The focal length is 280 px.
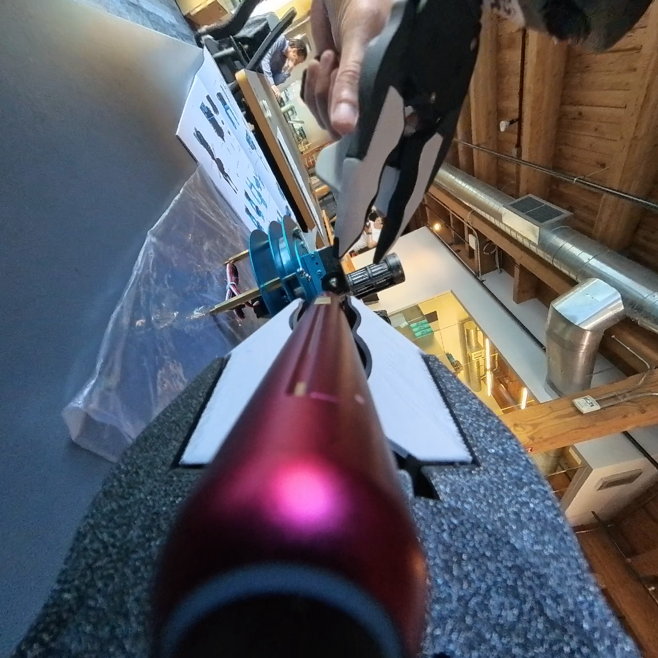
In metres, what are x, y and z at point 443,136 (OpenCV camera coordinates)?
(0.085, -0.143, 0.205)

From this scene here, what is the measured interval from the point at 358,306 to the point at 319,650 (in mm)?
102

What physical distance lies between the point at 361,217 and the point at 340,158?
0.148 ft

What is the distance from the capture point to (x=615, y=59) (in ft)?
7.599

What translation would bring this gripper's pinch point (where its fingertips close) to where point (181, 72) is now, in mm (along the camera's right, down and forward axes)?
(-178, -297, 184)

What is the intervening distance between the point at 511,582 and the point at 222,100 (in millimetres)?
585

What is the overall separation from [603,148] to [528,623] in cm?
415.3

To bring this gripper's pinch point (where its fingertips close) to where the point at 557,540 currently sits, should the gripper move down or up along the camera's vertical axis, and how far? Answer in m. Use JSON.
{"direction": "down", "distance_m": 0.053}

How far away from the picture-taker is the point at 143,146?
0.664ft

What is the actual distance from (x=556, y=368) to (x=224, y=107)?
3946 mm

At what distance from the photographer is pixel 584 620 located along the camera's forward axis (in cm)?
4.1

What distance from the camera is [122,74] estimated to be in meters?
0.213

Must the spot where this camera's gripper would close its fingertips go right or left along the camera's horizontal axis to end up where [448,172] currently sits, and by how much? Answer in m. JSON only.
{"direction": "right", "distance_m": 2.078}

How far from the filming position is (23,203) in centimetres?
11.0

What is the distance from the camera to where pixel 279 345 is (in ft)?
0.323

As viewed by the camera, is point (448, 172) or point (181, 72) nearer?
point (181, 72)

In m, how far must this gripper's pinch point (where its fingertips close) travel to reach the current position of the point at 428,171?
0.145

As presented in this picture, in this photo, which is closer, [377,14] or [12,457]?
[12,457]

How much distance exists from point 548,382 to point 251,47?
4.863 m

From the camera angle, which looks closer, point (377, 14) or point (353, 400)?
point (353, 400)

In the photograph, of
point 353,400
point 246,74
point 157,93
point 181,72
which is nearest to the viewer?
point 353,400

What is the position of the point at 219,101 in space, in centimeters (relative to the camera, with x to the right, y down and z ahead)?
(-16.5, -34.4, 41.7)

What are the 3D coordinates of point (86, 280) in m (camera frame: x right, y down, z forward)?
(-0.108, -0.022, 0.123)

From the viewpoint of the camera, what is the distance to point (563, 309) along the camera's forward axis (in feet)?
8.452

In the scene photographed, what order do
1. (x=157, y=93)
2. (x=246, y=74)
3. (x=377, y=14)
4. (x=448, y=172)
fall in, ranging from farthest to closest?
(x=448, y=172) > (x=246, y=74) > (x=157, y=93) > (x=377, y=14)

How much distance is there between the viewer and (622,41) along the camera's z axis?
2.233 meters

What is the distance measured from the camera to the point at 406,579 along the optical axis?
0.139 ft
